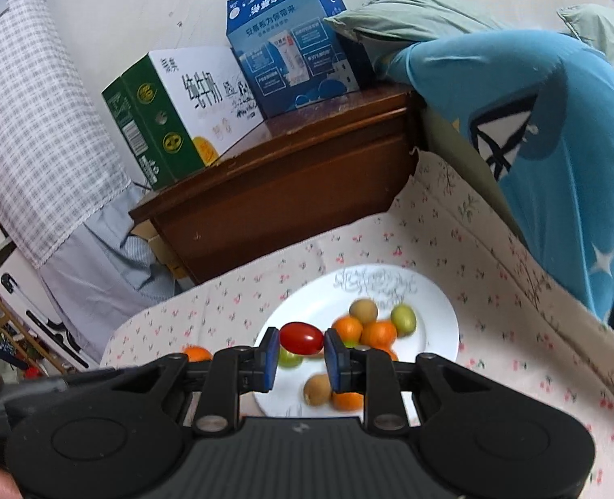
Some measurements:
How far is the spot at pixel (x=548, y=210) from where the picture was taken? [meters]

0.145 m

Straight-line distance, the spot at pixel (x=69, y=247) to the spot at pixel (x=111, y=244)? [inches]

4.5 in

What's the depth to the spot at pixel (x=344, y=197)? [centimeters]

44.3 cm

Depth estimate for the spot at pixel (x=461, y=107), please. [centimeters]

22.9 cm

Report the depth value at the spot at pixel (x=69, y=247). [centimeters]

54.8 cm

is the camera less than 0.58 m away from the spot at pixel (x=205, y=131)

yep

